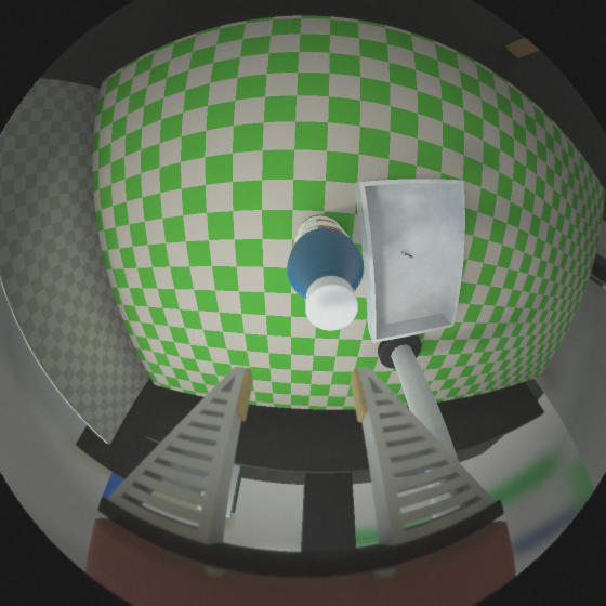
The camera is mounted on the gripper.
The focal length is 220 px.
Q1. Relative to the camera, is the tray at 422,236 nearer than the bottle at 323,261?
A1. no

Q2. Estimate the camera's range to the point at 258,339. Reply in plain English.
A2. That's 399 millimeters.

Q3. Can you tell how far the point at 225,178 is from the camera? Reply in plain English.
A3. It's 262 millimeters away.

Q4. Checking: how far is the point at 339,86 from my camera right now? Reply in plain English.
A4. Estimated at 188 millimeters.

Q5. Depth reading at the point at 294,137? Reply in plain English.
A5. It's roughly 233 millimeters from the lens.

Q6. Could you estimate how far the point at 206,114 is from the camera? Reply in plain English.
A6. 209 millimeters or so.

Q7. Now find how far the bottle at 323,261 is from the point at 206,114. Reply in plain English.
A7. I'd say 304 millimeters.

